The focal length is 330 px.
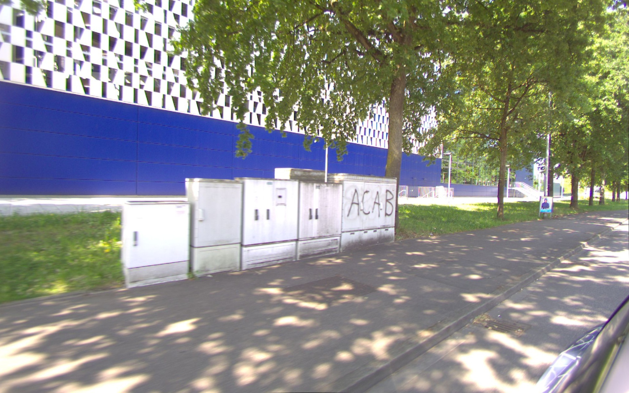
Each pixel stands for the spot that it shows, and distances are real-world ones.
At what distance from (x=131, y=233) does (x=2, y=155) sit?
14836mm

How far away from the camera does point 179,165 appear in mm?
19067

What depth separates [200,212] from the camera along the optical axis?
4.77m

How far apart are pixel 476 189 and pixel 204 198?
168ft

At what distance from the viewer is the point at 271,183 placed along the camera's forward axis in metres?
5.60

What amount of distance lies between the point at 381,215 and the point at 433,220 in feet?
23.6

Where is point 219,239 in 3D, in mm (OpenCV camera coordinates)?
(-1394, 687, 4997)

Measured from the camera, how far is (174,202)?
4533mm

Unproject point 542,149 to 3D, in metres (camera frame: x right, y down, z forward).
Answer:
(14.84, -2.66, 20.78)

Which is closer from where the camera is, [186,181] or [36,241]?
[36,241]

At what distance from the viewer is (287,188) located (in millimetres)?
5859

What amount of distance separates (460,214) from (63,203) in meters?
17.7

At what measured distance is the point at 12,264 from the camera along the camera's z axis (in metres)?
4.54

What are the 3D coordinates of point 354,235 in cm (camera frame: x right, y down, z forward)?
(98, 91, 715)

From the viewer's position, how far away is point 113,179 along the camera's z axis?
1683cm

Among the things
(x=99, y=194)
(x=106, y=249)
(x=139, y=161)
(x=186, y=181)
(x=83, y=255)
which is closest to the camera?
(x=106, y=249)

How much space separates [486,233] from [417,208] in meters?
6.87

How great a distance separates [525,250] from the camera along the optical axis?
307 inches

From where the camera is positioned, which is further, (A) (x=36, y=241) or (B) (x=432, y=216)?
(B) (x=432, y=216)

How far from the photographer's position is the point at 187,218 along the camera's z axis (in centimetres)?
497

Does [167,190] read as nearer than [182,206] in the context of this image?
No

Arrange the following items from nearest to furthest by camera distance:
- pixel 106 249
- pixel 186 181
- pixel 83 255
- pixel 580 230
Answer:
pixel 106 249 → pixel 83 255 → pixel 580 230 → pixel 186 181

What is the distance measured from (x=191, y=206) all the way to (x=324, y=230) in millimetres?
2665
